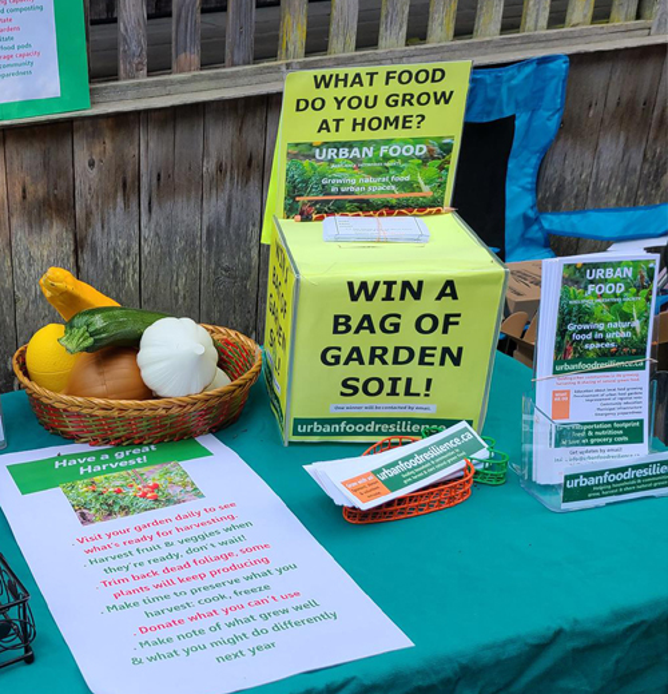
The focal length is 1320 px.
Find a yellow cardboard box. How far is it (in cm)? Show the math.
Pixel: (380, 332)
Opposite edges: (267, 359), (503, 300)
Size in the image = sqrt((503 - 267)^2 + (359 - 300)^2) = 243 px
Physical size: about 25.1 cm
Distance = focal length * physical size / size in the image = 1320 * 25.1 / 243 = 136.3 cm
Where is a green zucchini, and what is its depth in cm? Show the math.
Pixel: (107, 328)
Opposite edges: (59, 340), (166, 316)
Size in the image = sqrt((166 - 59)^2 + (340 - 316)^2) = 110 px
Physical size: about 11.1 cm
Distance = focal length * physical size / size in the image = 1320 * 11.1 / 110 = 133.2 cm
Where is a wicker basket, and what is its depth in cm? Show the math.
Pixel: (150, 411)
Opposite edges: (40, 421), (257, 379)
Size in the image = sqrt((257 - 40)^2 + (421 - 379)^2) = 221 px
Physical size: about 22.6 cm
Distance = focal length * physical size / size in the image = 1320 * 22.6 / 221 = 135.0 cm
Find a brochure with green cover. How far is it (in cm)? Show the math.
Pixel: (595, 363)
Opposite edges: (560, 483), (605, 253)
Size in the image = sqrt((605 - 560)^2 + (483 - 253)^2) = 234 px
Physical size: about 23.2 cm
Distance = focal length * physical size / size in the image = 1320 * 23.2 / 234 = 130.9 cm
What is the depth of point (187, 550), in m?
1.214
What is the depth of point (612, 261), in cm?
128.8
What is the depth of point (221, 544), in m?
1.222
